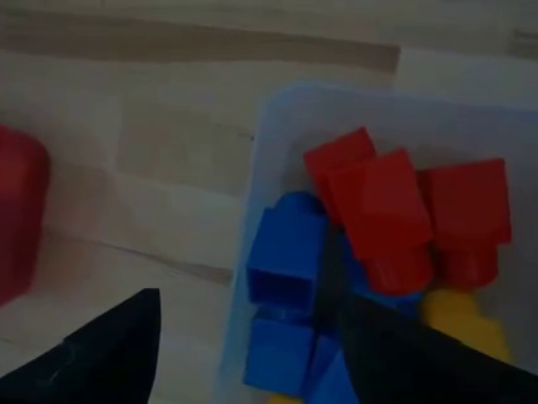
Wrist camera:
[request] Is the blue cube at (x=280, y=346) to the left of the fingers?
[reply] No
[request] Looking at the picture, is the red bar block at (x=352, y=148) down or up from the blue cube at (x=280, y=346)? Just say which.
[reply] Up
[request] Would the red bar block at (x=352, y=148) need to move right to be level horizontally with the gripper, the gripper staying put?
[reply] No
